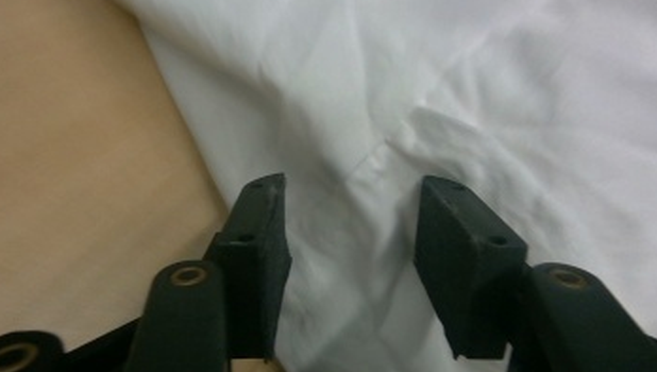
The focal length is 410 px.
Operator: How long would a straight line from the spot at column 591, row 295 to the spot at column 242, row 342 be, in cm? Roughly is fine.
Robot: 6 cm.
Operator: Is distance camera to the spot at column 242, row 342 smaller than 3 cm? Reply YES or NO.
Robot: NO.
Operator: Out of the spot at column 452, row 33 and the spot at column 584, row 289, which is closer in?
Robot: The spot at column 584, row 289.
Operator: hey which is further back, the spot at column 591, row 295 or the spot at column 191, row 146
Robot: The spot at column 191, row 146.
Operator: Find which of the spot at column 639, row 125 and the spot at column 331, row 138 lies farther from the camera.
Robot: The spot at column 639, row 125.
